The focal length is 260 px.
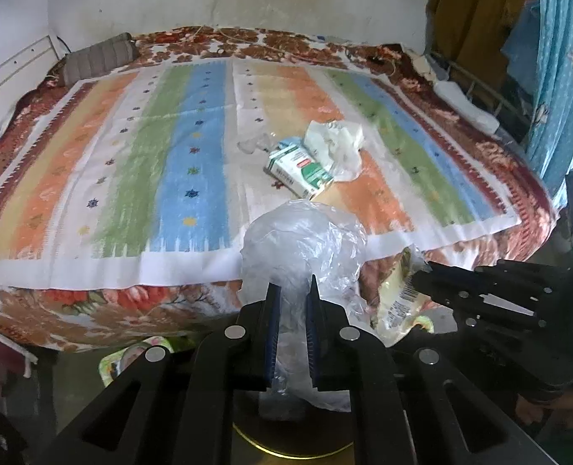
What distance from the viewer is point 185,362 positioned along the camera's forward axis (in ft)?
0.223

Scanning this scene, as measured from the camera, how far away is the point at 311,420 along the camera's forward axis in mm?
409

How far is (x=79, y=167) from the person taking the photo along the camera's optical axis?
397mm

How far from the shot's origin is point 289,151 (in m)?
0.436

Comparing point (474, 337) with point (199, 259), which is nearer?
point (474, 337)

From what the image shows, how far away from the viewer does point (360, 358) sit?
2.57 inches

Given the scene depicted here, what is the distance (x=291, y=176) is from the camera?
0.406 meters

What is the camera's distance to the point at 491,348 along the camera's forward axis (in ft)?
0.315

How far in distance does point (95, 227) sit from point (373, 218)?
46.1cm

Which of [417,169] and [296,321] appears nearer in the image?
[296,321]

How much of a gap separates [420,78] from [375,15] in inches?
17.01

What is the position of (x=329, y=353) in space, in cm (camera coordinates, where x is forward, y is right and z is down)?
(7.2, 1.3, 3.7)

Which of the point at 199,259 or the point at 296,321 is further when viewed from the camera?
the point at 199,259

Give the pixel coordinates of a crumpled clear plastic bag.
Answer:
(301, 243)

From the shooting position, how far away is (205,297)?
1.081ft

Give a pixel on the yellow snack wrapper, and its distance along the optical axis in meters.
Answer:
(398, 301), 0.179 meters

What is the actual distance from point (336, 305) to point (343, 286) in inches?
1.88

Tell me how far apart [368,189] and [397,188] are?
0.082 meters

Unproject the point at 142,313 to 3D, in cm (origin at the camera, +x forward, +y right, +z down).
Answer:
(32.5, -21.3, 12.2)
